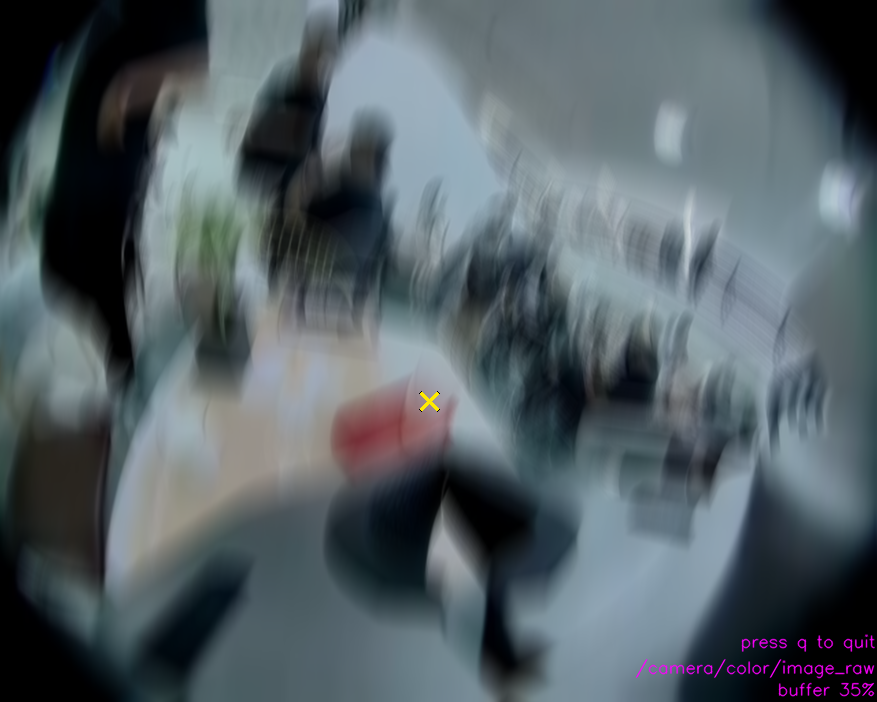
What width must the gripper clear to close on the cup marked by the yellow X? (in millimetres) 68 mm
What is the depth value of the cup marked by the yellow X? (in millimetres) 295 mm
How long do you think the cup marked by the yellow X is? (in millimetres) 112 mm
